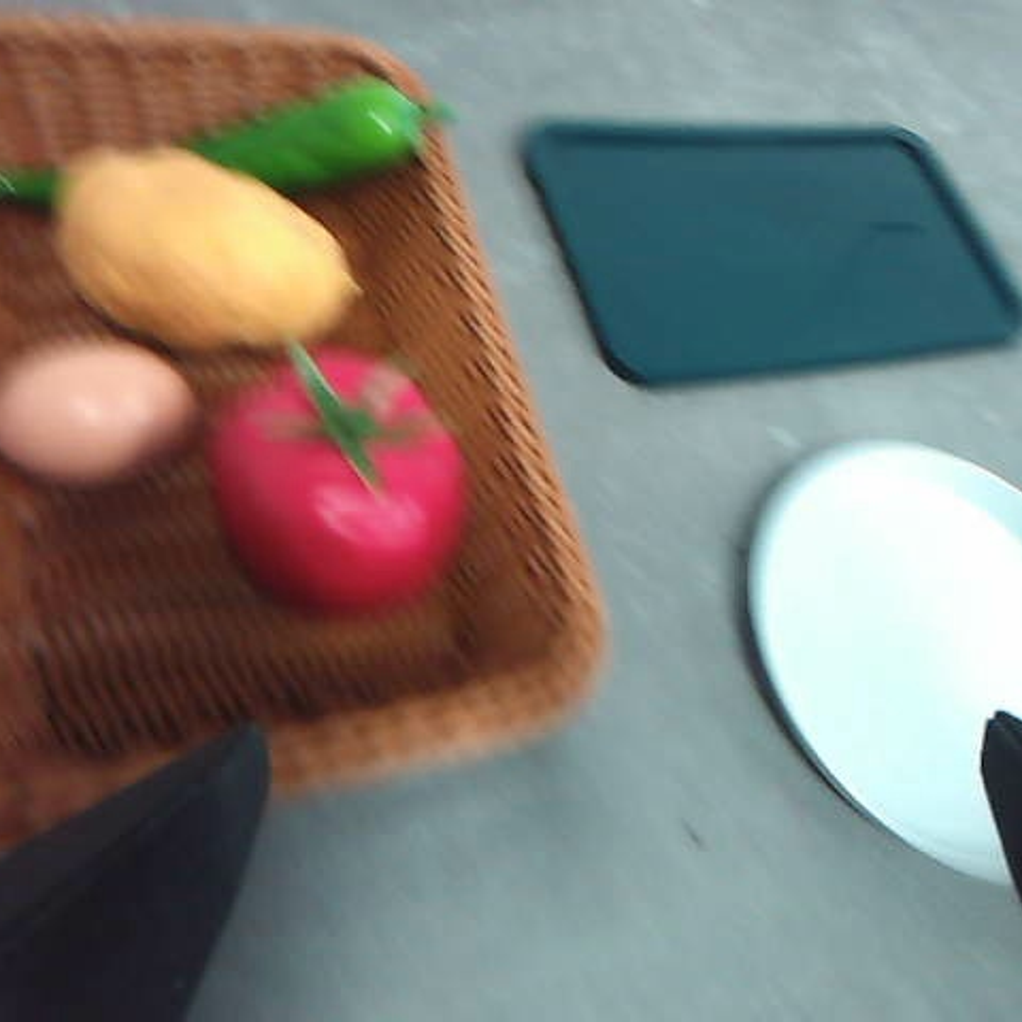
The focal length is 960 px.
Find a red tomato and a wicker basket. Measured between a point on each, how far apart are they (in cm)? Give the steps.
Red tomato: at (337, 541), depth ≈ 28.4 cm
Wicker basket: at (105, 637), depth ≈ 31.1 cm
Gap across the image ≈ 8.8 cm
Depth gap = 31.1 - 28.4 = 2.7 cm
Distance = √(gap across the image² + depth gap²) = √(8.8² + 2.7²) = 9.2 cm
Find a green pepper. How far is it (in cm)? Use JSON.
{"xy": [360, 128], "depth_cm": 36.6}
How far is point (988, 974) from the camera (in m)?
0.359
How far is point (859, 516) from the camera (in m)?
0.444
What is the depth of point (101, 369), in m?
0.310
